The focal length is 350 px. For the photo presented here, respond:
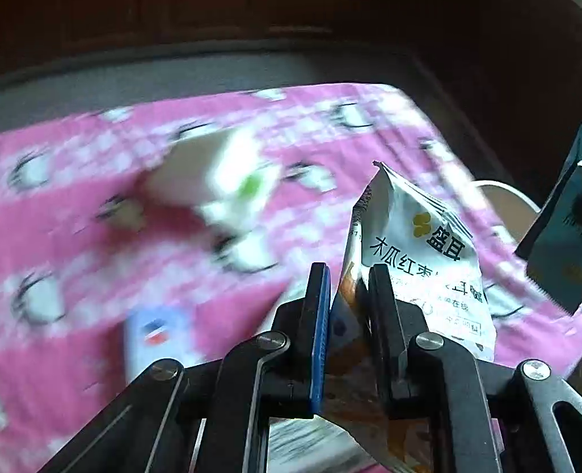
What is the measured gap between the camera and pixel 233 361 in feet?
0.253

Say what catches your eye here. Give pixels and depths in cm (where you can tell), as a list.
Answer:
- white snack packet (421, 251): 13.8 cm
- blue packet (566, 219): 17.0 cm
- blurred white carton (216, 184): 25.6 cm
- small white pack (154, 331): 23.9 cm
- pink penguin-print cloth (40, 230)

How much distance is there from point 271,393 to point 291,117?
0.369 meters

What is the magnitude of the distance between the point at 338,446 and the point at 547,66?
1.326 metres

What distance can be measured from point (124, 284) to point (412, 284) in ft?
0.774

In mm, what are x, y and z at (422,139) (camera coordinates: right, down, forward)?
(172, -126, 423)

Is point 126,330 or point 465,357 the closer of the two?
point 465,357

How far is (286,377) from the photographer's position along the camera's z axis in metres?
0.077

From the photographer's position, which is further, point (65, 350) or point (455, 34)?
point (455, 34)

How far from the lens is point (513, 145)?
1.138 metres

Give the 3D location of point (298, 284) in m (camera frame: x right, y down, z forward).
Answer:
(0.006, 0.042, 0.303)

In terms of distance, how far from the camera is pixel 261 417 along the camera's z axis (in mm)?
71

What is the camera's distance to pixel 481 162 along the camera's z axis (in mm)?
1263

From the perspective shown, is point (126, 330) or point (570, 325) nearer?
point (126, 330)

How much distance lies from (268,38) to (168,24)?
16.52 inches

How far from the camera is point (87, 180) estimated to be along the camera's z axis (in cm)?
30.2

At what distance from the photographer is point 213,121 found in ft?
1.214

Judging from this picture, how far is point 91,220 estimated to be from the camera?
28.6cm
